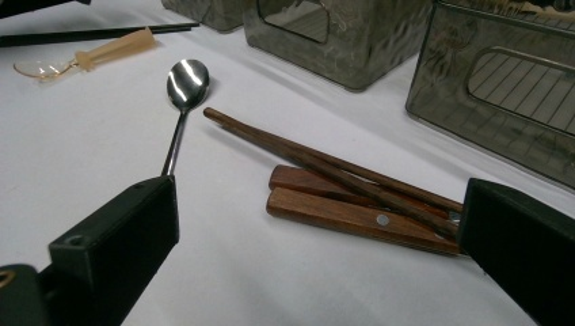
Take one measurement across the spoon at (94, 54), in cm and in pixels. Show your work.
True span ~ 13.4 cm
Edges: (22, 74), (153, 39)
Apparent span = sqrt((153 - 22)**2 + (74 - 39)**2) = 136 px
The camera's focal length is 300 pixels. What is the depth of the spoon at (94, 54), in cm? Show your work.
Distance from the camera = focal length * true span / apparent span = 300 * 13.4 / 136 = 29.6 cm
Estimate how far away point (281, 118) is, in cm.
22.3
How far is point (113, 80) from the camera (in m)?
0.283
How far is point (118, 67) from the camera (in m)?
0.301
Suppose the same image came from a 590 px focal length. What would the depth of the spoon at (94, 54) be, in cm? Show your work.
Distance from the camera = focal length * true span / apparent span = 590 * 13.4 / 136 = 58.1 cm
